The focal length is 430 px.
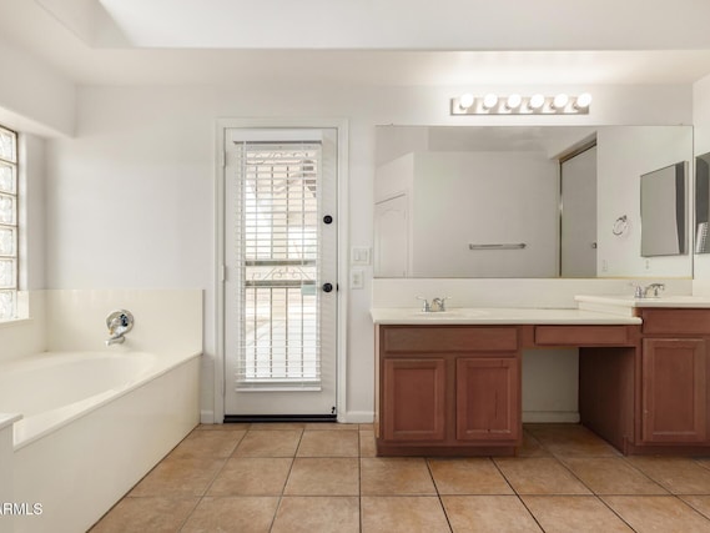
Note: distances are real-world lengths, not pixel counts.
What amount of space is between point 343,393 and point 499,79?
227 cm

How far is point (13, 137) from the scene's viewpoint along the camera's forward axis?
267cm

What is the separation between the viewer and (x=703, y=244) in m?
2.71

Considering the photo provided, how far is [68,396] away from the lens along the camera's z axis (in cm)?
256

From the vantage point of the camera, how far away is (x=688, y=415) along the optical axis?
91.4 inches

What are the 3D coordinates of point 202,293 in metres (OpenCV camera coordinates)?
(-1.01, 0.18, 2.87)

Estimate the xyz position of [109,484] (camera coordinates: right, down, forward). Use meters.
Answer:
(-1.05, 0.94, 1.85)

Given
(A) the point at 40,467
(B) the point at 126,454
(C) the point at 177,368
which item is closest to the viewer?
(A) the point at 40,467

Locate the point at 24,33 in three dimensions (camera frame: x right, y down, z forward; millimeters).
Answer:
(-1712, -1208, 2227)

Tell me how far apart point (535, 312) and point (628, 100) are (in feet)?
5.19

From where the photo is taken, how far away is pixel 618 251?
285 centimetres

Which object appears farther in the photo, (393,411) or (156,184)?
(156,184)

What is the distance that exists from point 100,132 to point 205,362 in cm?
167

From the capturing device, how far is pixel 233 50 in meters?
2.37

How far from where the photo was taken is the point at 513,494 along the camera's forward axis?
1982 mm

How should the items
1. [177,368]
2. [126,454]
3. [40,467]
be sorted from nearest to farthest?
[40,467], [126,454], [177,368]

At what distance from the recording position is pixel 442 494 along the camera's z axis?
1978 millimetres

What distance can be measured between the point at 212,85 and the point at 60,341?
1.98 meters

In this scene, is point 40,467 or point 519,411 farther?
point 519,411

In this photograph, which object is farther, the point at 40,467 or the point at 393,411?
the point at 393,411

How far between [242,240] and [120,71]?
49.1 inches

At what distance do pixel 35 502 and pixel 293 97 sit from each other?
2457 millimetres

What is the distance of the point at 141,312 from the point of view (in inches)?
113
